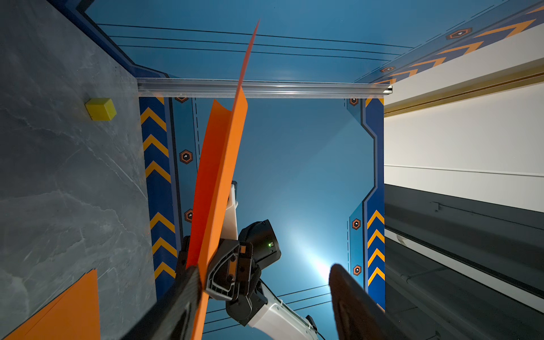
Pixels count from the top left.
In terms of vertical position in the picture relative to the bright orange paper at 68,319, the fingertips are further up.
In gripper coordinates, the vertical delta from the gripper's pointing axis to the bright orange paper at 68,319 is 214 mm down.
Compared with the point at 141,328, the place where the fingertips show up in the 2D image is higher.
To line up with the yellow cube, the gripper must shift left.
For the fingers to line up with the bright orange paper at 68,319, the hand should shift 279 mm left.
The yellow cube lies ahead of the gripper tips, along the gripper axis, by 281 mm.
